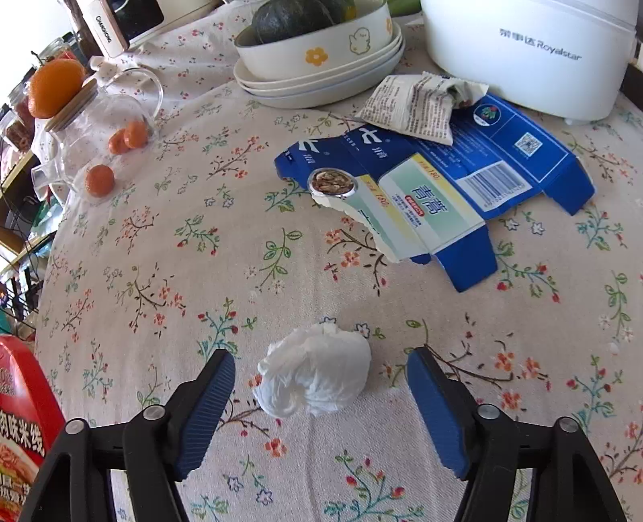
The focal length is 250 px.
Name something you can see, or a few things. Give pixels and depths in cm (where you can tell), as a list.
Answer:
- tablecloth (161, 261): 20.4 cm
- white tissue ball (316, 372)

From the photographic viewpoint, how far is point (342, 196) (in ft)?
0.541

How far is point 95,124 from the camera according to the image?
0.995 feet

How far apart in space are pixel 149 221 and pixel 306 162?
0.158 metres

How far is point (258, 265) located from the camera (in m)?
0.179

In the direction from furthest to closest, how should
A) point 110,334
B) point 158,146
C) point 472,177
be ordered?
1. point 158,146
2. point 110,334
3. point 472,177

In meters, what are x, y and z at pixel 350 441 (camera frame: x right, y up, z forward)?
(0.014, -0.081, 0.121)

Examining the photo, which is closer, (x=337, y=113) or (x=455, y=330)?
(x=455, y=330)

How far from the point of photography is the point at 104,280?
0.218 meters

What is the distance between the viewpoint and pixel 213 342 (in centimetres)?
16.2

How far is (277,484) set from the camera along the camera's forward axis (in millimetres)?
117

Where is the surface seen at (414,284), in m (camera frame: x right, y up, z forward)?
(0.049, -0.007, 0.149)

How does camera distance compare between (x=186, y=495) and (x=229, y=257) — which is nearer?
(x=186, y=495)

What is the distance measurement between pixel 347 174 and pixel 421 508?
196 mm

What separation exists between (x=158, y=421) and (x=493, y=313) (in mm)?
151

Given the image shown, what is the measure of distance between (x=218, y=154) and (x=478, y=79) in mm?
244

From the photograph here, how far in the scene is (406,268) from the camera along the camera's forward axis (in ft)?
0.504

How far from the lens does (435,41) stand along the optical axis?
18.9 cm
